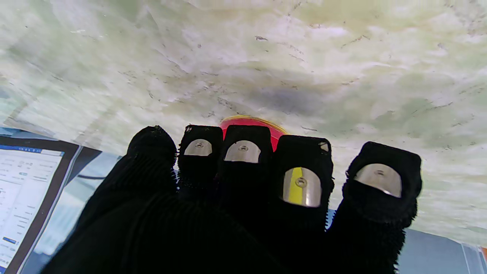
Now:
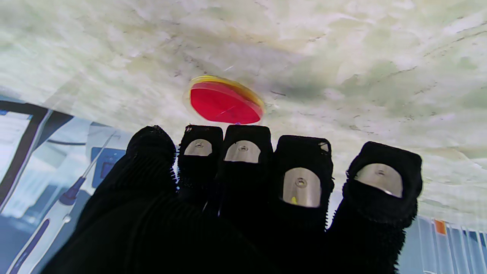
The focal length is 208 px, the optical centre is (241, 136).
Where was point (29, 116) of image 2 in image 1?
[61, 153]
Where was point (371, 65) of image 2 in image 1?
[406, 103]
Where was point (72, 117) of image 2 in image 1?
[100, 152]
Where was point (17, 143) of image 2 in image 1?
[50, 179]
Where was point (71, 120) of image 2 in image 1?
[100, 155]
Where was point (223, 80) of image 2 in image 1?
[255, 118]
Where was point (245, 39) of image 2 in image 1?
[279, 85]
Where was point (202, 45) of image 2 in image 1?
[238, 91]
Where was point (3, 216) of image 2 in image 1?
[35, 252]
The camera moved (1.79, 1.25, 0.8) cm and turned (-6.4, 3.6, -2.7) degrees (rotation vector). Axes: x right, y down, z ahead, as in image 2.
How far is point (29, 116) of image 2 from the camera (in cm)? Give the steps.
Same point in image 1: (61, 153)
Lens distortion: small
With the camera's turn undone = (61, 153) rotated by (6.4, -3.6, 2.7) degrees = (37, 121)
Disparity in x = 37 - 29 = 8 px, too small to triangulate
Depth ~ 56.1 cm
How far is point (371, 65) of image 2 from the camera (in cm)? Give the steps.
Same point in image 1: (406, 103)
Lens distortion: small
With the camera's turn undone = (406, 103) rotated by (6.4, -3.6, 2.7) degrees = (391, 88)
Disparity in y = 88 - 65 = 23 px
Pixels from centre = 88 - 136 = -48 px
Depth = (focal length * move down - pixels from centre * move ahead) / disparity = (208 * 1.25 - (-48) * 0.8) / 23 = (260 - (-38.4)) / 23 = 298.4 / 23 = 13.0 cm
